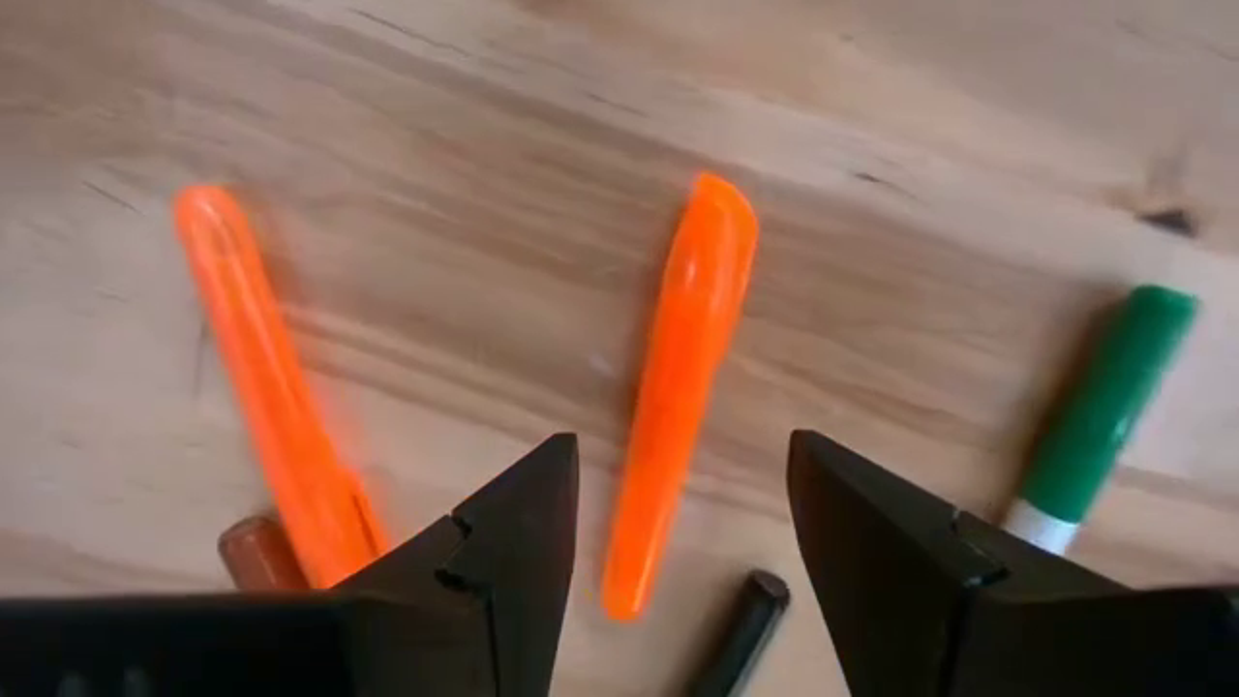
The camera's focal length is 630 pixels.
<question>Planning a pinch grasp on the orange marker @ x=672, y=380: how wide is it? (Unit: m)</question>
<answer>Roughly 0.014 metres</answer>
